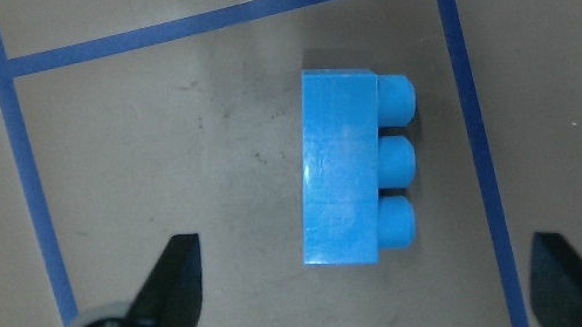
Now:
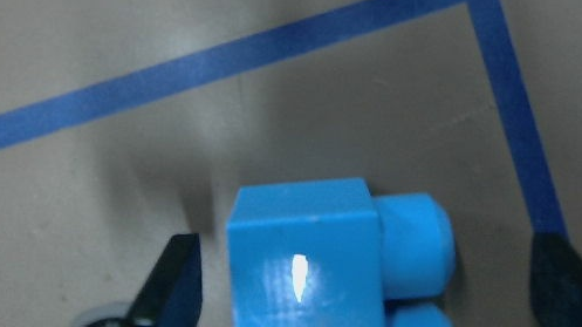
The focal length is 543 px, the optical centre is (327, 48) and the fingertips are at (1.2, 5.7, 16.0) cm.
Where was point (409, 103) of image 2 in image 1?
[396, 29]
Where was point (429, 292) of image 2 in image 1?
[400, 124]
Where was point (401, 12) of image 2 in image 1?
out of view
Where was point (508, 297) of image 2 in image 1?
[445, 142]
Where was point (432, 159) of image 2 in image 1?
[407, 60]
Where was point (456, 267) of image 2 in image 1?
[415, 115]
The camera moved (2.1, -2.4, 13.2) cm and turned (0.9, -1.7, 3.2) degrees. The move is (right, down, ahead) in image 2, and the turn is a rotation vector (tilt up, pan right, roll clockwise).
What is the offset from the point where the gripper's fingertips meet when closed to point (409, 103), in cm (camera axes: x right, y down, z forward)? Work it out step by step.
Match in image 1: (396, 29)
Lens distortion: small
With the camera's turn undone = (396, 29) rotated by (-0.9, 1.7, -3.2) degrees = (411, 33)
Shift in y = 33 - 103 = -70 px
Pixels from centre = 33 - 48 = -15 px
Depth = (focal length * move down - pixels from centre * move ahead) / shift = (543 * (-2.4) - (-15) * 13.2) / (-70) = (-1303.2 - (-198)) / (-70) = -1105.2 / (-70) = 15.8 cm
Right of the camera = (x - centre x) * depth / focal length = (409 - 327) * 15.8 / 543 = 2.4 cm
Down from the camera = (y - centre y) * depth / focal length = (103 - 48) * 15.8 / 543 = 1.6 cm
From the fingertips = (right, down, depth) - fingertips = (2.4, 1.6, 15.8) - (1.2, 5.7, 16.0) = (1.2, -4.1, -0.2) cm
If I closed now, would that point be between the fingertips? no
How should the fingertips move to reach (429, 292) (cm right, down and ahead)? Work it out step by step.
Match in image 1: (400, 124)
Lens distortion: small
With the camera's turn undone = (400, 124) rotated by (-0.9, 1.7, -3.2) degrees = (421, 128)
Shift in y = 128 - 292 = -164 px
Pixels from centre = 128 - 48 = 80 px
Depth = (focal length * move down - pixels from centre * move ahead) / shift = (543 * (-2.4) - 80 * 13.2) / (-164) = (-1303.2 - 1056) / (-164) = -2359.2 / (-164) = 14.4 cm
Right of the camera = (x - centre x) * depth / focal length = (429 - 327) * 14.4 / 543 = 2.7 cm
Down from the camera = (y - centre y) * depth / focal length = (292 - 48) * 14.4 / 543 = 6.5 cm
From the fingertips = (right, down, depth) - fingertips = (2.7, 6.5, 14.4) - (1.2, 5.7, 16.0) = (1.5, 0.8, -1.6) cm
If I closed now, would that point be between the fingertips? yes
